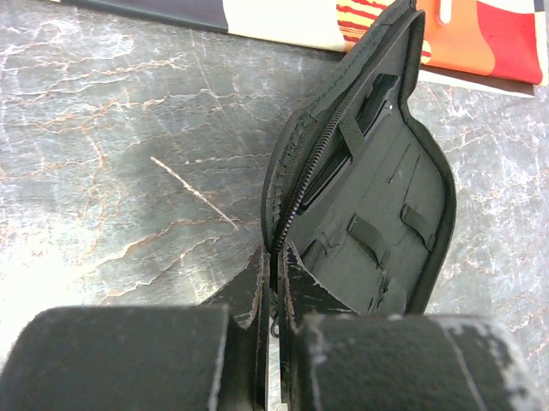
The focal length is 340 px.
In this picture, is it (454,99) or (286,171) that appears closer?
(286,171)

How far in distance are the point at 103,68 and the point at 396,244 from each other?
214mm

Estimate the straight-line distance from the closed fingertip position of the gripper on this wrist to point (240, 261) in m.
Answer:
0.08

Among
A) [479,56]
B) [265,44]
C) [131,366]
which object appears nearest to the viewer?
[131,366]

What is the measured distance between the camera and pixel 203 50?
21.6 centimetres

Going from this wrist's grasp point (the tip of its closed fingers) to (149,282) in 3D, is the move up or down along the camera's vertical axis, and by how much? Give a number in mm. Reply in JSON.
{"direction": "down", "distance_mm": 26}

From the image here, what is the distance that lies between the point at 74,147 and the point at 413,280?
0.24 m

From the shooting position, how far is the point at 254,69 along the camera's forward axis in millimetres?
232

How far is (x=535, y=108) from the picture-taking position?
1.294 feet

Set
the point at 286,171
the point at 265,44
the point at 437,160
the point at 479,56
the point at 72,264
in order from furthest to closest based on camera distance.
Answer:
the point at 479,56 > the point at 437,160 > the point at 265,44 > the point at 72,264 > the point at 286,171

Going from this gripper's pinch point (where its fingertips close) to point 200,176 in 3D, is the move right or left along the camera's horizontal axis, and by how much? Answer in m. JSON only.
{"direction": "left", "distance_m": 0.048}

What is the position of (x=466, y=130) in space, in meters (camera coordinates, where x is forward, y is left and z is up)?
(0.333, -0.187, 0.076)

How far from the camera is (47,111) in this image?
177 millimetres

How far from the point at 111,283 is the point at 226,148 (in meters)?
0.11

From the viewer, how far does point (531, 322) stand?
37.2 centimetres

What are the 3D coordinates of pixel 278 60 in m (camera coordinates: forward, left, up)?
(0.240, 0.001, 0.105)

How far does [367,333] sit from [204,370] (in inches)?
0.63

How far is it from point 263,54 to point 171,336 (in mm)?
236

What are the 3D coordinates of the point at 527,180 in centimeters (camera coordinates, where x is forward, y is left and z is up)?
(38.0, -28.3, 3.0)

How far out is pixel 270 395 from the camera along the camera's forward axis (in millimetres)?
84

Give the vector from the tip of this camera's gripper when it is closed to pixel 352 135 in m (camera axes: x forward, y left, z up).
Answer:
(0.024, -0.039, 0.055)

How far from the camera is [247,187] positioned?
0.23 metres

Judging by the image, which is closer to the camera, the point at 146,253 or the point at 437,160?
the point at 146,253

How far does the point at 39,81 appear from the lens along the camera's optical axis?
176 millimetres

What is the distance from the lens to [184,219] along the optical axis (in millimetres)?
207

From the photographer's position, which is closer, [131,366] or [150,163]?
[131,366]

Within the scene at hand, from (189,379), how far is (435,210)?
0.27 m
